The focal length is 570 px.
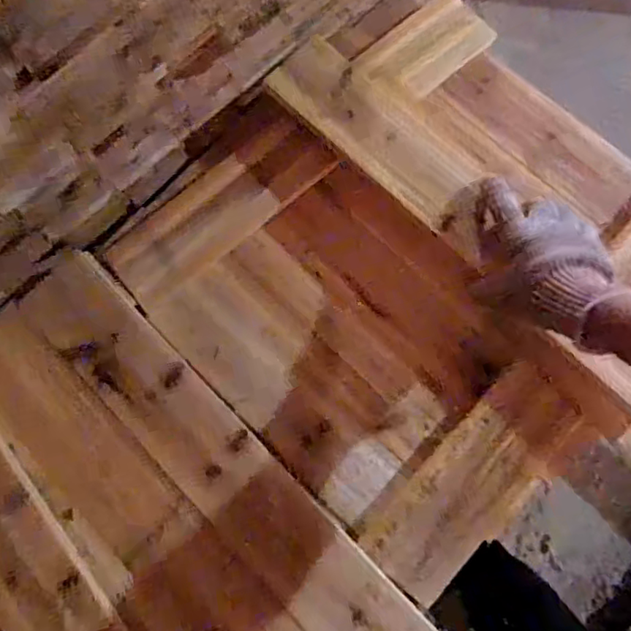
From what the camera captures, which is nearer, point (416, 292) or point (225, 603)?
point (225, 603)

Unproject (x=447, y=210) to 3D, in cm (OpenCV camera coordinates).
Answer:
(13.1, -10.6, 57.7)

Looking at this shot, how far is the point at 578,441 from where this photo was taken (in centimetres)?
62.4

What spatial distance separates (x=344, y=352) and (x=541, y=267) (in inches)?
8.50

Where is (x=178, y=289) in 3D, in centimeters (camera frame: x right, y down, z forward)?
(-15.1, -3.0, 62.6)

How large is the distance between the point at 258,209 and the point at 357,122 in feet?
0.47

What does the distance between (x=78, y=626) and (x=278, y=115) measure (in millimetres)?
543

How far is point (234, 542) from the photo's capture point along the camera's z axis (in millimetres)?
569

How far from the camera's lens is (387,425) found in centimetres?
61.9

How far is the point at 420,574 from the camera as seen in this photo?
1.965 feet

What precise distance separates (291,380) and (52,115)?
0.35m

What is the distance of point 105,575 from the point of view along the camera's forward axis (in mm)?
558

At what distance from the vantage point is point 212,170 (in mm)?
639

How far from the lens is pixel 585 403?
0.61m

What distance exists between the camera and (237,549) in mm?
567

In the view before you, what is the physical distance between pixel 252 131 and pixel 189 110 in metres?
0.10

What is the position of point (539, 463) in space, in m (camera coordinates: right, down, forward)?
(0.227, 0.148, 0.626)

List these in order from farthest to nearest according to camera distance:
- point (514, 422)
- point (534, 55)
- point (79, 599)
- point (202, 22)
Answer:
point (534, 55), point (514, 422), point (79, 599), point (202, 22)

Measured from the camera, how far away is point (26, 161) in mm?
454

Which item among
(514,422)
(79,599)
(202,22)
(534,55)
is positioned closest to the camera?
(202,22)

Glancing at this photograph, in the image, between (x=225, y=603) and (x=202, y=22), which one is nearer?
(x=202, y=22)

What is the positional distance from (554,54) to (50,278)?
1.37m

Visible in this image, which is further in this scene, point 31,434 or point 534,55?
point 534,55
